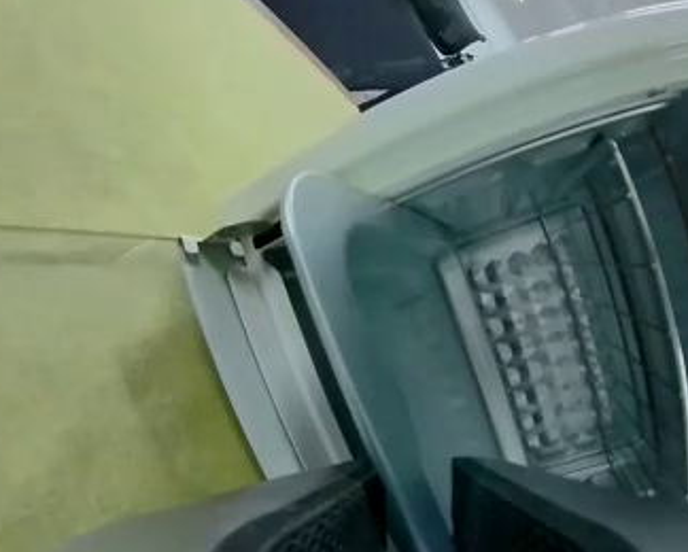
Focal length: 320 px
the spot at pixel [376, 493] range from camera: 9 cm.
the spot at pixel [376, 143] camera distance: 11 cm.
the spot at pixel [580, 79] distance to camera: 8 cm.
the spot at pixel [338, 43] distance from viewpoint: 79 cm.
